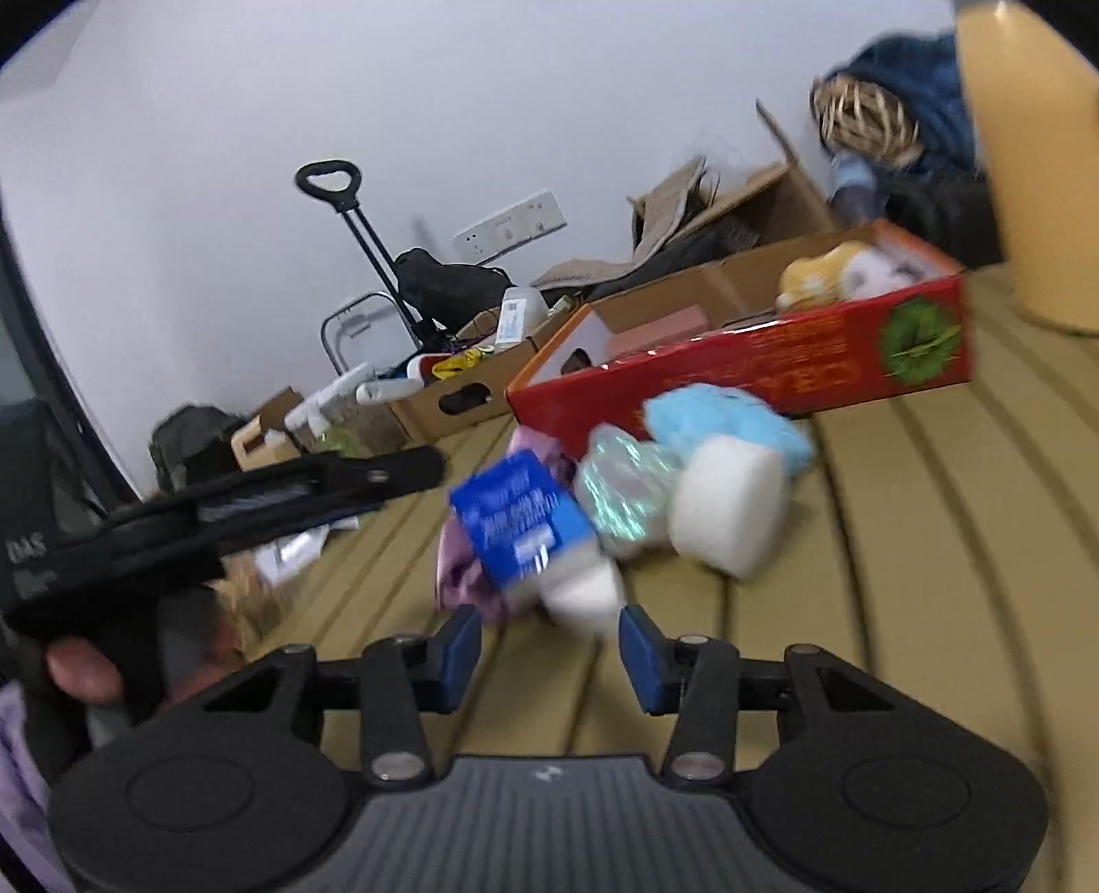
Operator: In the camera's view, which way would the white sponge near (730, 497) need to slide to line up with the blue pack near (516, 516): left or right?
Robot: left
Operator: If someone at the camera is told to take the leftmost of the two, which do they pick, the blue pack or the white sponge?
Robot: the blue pack
